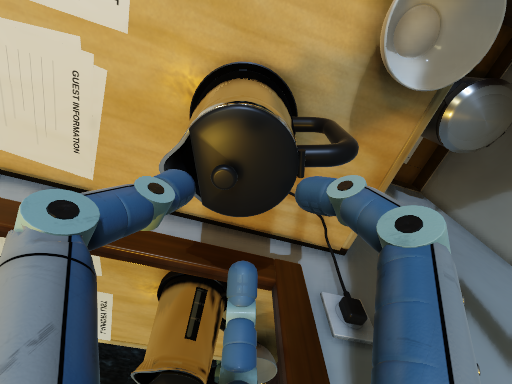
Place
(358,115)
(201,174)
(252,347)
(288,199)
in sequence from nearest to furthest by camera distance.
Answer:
1. (252,347)
2. (201,174)
3. (358,115)
4. (288,199)

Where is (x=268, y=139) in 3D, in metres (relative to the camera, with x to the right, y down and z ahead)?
(0.011, -0.048, 0.225)

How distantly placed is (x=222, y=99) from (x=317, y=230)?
0.398 metres

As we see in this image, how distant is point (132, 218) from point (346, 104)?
425 mm

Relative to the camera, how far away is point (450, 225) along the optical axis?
1.014 meters

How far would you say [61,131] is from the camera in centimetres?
43.5

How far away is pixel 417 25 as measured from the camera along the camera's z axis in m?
0.365

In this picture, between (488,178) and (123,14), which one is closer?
(123,14)

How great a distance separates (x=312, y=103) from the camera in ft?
1.387

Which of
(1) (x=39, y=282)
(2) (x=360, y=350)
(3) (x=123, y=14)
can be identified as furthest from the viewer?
(2) (x=360, y=350)

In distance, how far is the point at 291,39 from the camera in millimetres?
377

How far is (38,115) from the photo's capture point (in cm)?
42.2

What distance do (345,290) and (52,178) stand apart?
598 mm

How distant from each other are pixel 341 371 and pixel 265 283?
0.527 feet

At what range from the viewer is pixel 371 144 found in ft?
1.507

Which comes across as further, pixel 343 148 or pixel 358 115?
pixel 358 115

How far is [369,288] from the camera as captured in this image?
1.707ft

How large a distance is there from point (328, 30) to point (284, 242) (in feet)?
1.353

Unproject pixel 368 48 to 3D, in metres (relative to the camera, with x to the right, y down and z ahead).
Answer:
(0.176, -0.224, 0.385)

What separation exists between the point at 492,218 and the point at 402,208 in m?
1.221

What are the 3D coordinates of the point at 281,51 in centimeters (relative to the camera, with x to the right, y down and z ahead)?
(4.0, -21.9, 38.5)

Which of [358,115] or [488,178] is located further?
[488,178]

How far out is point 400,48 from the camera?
0.379 meters
